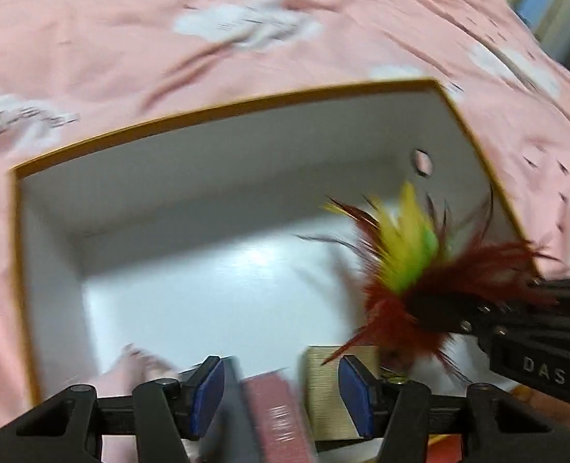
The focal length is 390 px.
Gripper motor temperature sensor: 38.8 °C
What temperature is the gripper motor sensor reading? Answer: The gripper motor temperature sensor reads 38.8 °C.
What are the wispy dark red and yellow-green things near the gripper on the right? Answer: Feathers
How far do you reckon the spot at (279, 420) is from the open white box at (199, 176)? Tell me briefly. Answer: Straight line: 186 mm.
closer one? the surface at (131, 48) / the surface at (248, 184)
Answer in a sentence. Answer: That would be the surface at (248, 184).
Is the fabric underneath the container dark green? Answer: No, the fabric is light pink with some white and grey patterning.
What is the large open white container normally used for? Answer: It is normally used for storing or carrying things.
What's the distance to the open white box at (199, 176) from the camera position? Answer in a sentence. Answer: The open white box at (199, 176) sits about 289 mm away.
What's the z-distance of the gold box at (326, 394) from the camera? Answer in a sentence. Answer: That's 212 mm.
